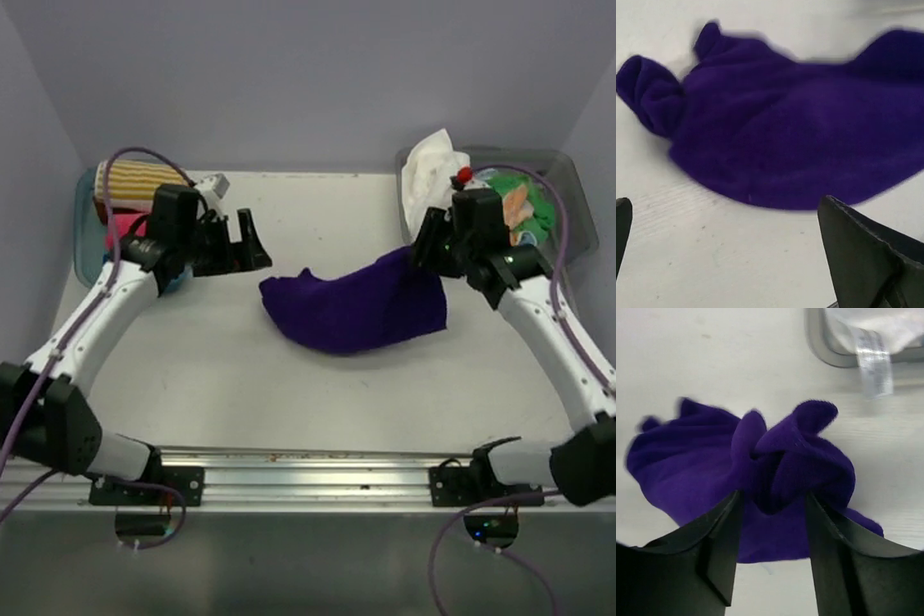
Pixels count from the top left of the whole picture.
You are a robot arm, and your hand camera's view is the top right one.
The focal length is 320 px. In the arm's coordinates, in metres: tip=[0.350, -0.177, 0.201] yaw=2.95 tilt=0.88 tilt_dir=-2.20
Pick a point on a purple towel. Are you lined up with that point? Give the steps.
Purple towel: pixel (803, 137)
Where the gripper would land, going straight down: (644, 160)
Offset right in the image ≈ 0.149 m
Offset up in the image ≈ 0.023 m
Image right, in the arm's axes = (cos(yaw), sin(yaw)) = (cos(2.95), sin(2.95)) = (-0.982, 0.190)
Image up, in the arm's axes = (-sin(yaw), cos(yaw)) = (-0.190, -0.982)
Move = offset right * image right + offset up * image up = 0.149 * (-0.982, 0.190) + 0.023 * (-0.190, -0.982) = (-0.151, 0.006) m
Goal = tip + move = (0.350, -0.177) + (-0.151, 0.006) = (0.199, -0.171) m
Length of the move = sqrt((-0.151)^2 + 0.006^2) = 0.151 m
Lined up (within 0.02 m)? 0.151 >= 0.02, so no
